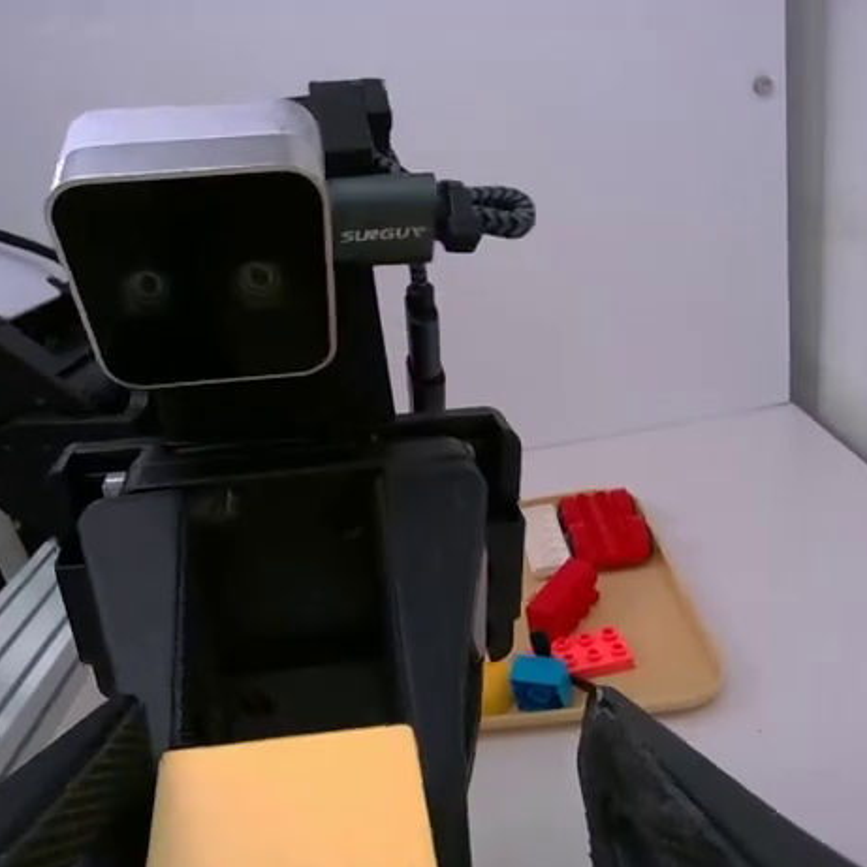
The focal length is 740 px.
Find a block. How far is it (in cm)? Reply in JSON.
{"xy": [294, 819], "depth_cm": 8.5}
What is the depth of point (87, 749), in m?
0.076
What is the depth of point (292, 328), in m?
0.130
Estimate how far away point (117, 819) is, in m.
0.083
